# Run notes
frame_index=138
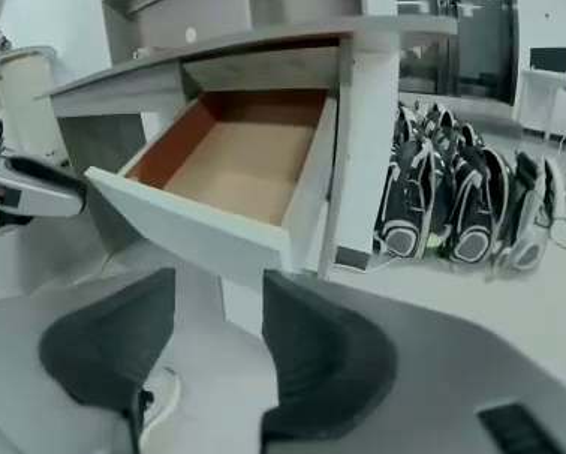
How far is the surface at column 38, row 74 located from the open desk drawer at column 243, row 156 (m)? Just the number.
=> 1.456
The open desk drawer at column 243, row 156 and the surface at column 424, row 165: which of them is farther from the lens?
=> surface at column 424, row 165
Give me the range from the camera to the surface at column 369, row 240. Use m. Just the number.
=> 0.778
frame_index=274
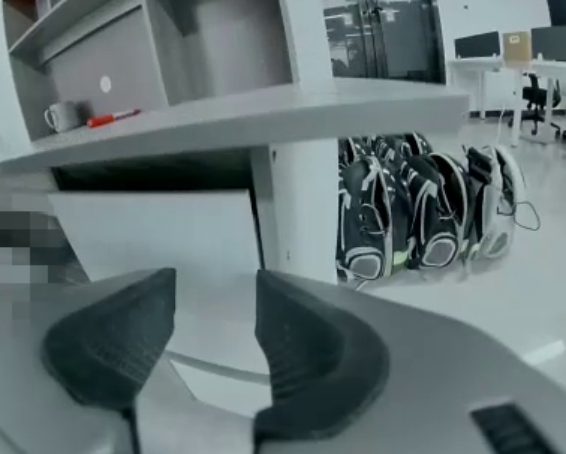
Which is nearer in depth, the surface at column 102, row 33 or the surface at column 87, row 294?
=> surface at column 87, row 294
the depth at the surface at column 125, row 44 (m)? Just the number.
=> 0.353
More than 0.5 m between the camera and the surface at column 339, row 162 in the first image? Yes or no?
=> no
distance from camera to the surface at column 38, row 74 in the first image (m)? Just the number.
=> 0.559
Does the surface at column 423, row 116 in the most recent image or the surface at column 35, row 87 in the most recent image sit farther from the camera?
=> surface at column 35, row 87 in the most recent image
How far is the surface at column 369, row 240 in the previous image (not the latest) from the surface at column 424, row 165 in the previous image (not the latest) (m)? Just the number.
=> 0.305
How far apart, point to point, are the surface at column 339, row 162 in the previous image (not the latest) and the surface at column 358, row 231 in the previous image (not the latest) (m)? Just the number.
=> 0.570
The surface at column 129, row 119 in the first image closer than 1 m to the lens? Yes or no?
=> yes
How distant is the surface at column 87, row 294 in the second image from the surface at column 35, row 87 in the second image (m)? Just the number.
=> 0.916
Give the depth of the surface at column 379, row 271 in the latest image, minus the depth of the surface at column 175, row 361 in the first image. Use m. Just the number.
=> 0.299
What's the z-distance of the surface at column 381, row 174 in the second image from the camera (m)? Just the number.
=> 0.721
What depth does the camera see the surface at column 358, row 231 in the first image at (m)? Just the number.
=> 0.769
